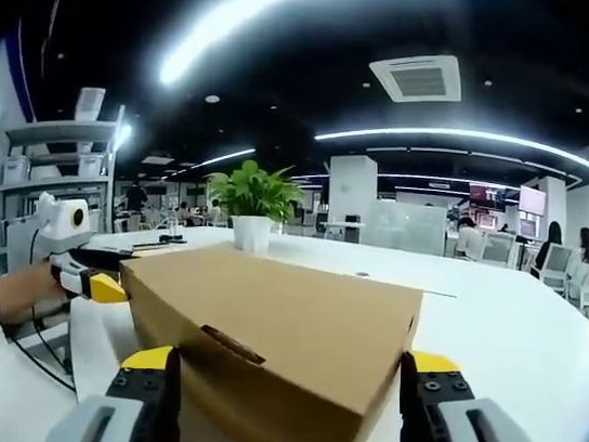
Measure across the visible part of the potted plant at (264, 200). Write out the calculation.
Real size ≈ 27.1 cm
Opposite edges: (231, 216), (297, 185)
Size in pixels = √((297 − 231)² + (216 − 185)²) = 73 px
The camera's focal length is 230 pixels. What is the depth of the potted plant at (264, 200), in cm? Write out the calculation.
Distance from the camera = focal length × real size / size in pixels = 230 × 27.1 / 73 = 85.4 cm
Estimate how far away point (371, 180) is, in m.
5.03
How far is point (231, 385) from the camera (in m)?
0.09
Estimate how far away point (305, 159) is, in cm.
525.2
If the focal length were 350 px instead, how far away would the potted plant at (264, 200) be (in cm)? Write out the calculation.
Distance from the camera = focal length × real size / size in pixels = 350 × 27.1 / 73 = 129.9 cm
